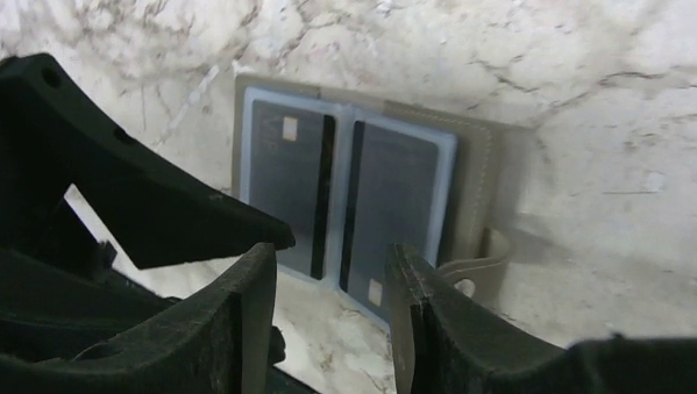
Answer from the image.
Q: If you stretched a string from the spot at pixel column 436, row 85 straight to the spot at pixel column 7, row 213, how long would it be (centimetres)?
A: Roughly 16.9cm in a straight line.
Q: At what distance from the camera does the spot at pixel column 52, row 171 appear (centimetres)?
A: It's about 19.5cm away.
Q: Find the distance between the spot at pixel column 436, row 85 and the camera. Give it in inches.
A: Maybe 8.5in.
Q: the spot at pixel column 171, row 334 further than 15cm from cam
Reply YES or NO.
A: NO.
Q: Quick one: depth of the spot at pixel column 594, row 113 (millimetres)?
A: Close to 182mm.
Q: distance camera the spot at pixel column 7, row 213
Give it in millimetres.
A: The camera is 172mm from the spot at pixel column 7, row 213.
